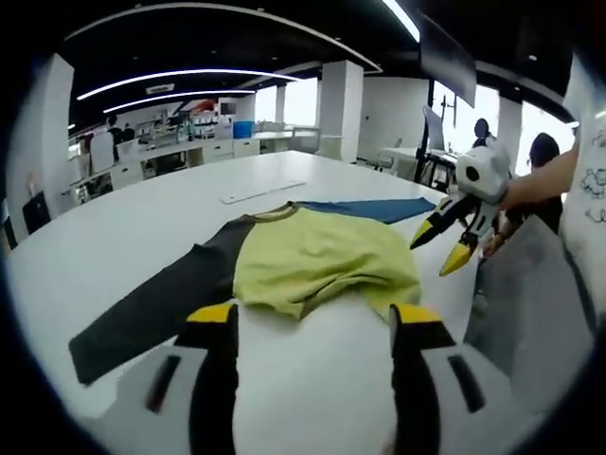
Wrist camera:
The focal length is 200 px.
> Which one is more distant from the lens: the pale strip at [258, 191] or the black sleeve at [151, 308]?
the pale strip
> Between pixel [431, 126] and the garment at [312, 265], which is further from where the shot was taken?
pixel [431, 126]
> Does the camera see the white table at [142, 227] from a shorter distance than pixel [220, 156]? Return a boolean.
true
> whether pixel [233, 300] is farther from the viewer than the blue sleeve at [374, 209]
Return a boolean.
false
